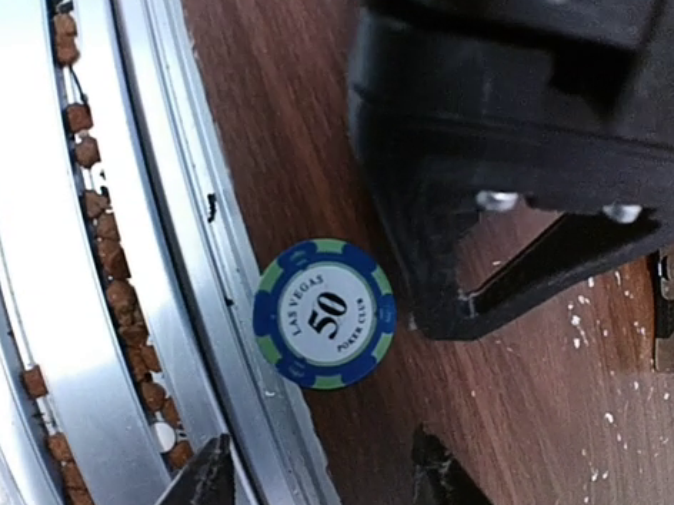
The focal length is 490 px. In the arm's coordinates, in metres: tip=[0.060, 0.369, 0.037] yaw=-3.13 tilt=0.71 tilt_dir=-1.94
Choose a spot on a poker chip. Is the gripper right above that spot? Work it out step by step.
Poker chip: pixel (326, 311)
Spot straight below the gripper: (289, 430)
Error right in the picture ≈ 0.009 m
Error up in the picture ≈ 0.032 m
Picture right, in the arm's axes = (cos(yaw), sin(yaw)) = (cos(-3.13), sin(-3.13)) = (-1.000, -0.012)
Picture up, in the arm's axes = (-sin(yaw), cos(yaw)) = (0.012, -1.000)
Move = error right · picture right + error up · picture up = 0.009 · (-1.000, -0.012) + 0.032 · (0.012, -1.000) = (-0.009, -0.032) m
New position = tip + move = (0.060, 0.369) + (-0.009, -0.032) = (0.051, 0.337) m
Length of the move = √((-0.009)² + (-0.032)²) = 0.033 m
Lined up (within 0.02 m)? 0.033 ≥ 0.02, so no
